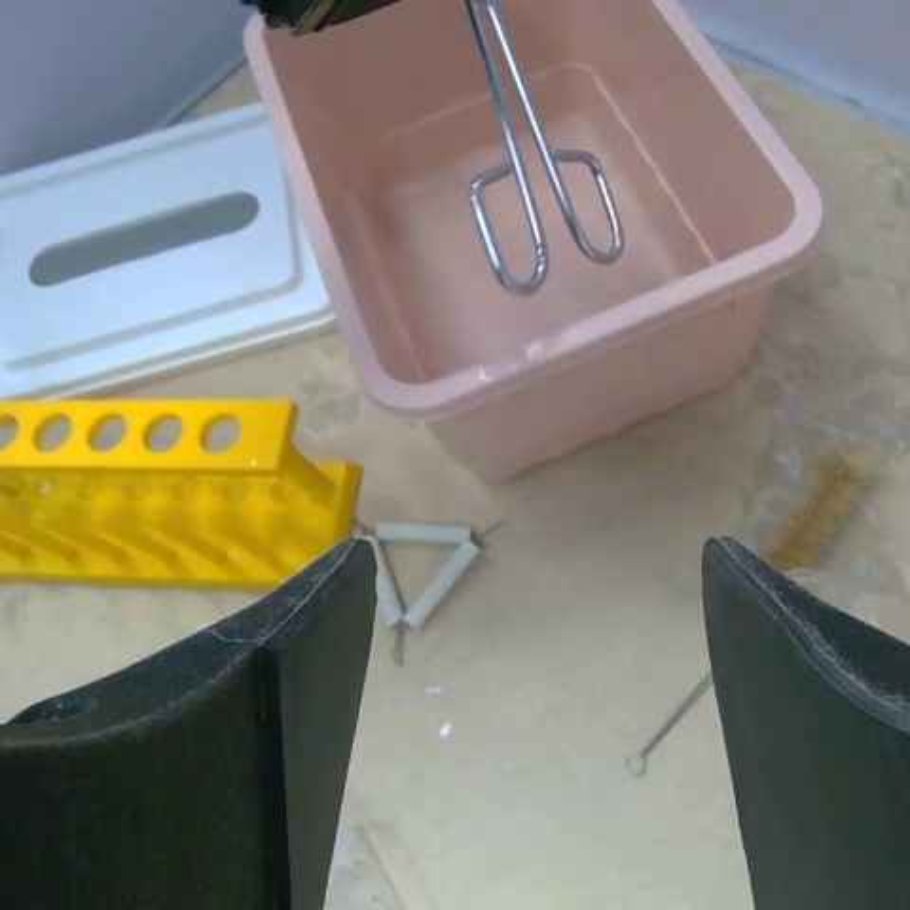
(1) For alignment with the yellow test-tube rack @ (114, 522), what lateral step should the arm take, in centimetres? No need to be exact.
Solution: left by 25 centimetres
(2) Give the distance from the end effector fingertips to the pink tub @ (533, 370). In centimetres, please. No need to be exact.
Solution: ~20 centimetres
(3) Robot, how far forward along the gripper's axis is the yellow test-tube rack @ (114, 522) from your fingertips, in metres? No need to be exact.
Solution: ~0.19 metres
